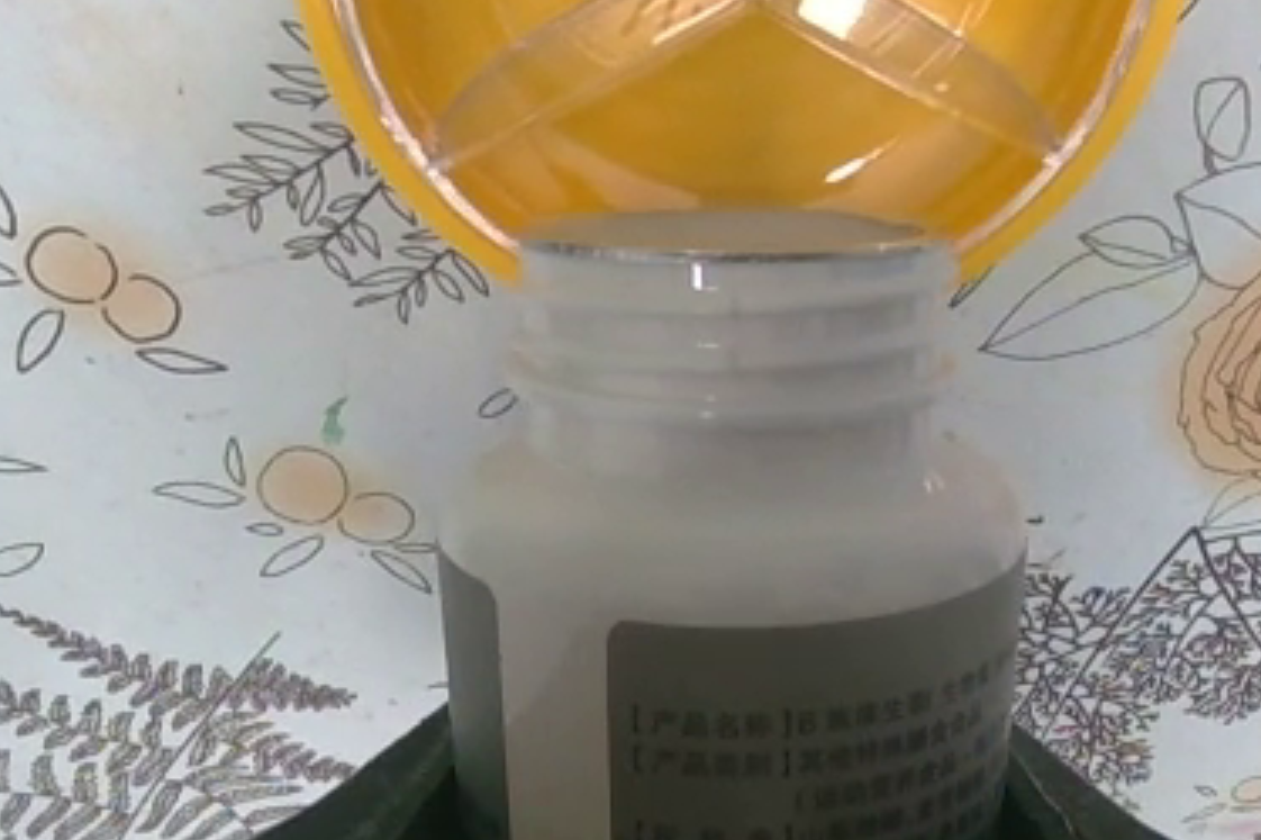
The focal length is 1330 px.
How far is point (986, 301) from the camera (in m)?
0.152
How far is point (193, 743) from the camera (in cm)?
19.9
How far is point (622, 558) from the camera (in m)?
0.094
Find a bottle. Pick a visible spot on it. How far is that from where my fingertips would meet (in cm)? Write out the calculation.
Where the fingertips would meet: pixel (733, 736), depth ≈ 14.9 cm
Bottle: pixel (729, 578), depth ≈ 9.3 cm
Ahead = object depth − fingertip depth = 9.3 − 14.9 = -5.6 cm
Right of the fingertips ≈ 0.0 cm
Down from the fingertips ≈ -1.8 cm
Total distance = √(ahead² + right² + down²) = √((-5.6)² + 0.0² + (-1.8)²) = 5.9 cm
